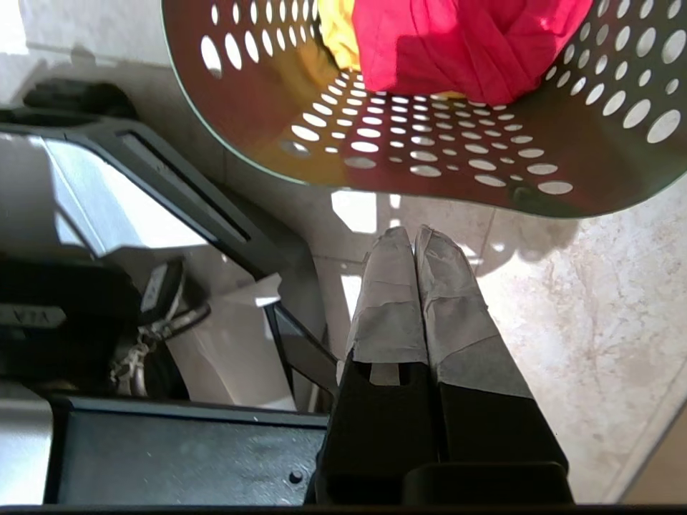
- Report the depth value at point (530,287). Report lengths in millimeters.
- Around 606 mm.
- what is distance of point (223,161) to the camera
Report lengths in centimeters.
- Around 57.9 cm.
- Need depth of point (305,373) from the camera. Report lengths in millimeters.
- Around 426 mm.
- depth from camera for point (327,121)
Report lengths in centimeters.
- Around 33.8 cm.
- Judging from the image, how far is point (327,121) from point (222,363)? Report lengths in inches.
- Around 8.4 in.
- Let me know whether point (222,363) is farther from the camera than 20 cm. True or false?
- True.
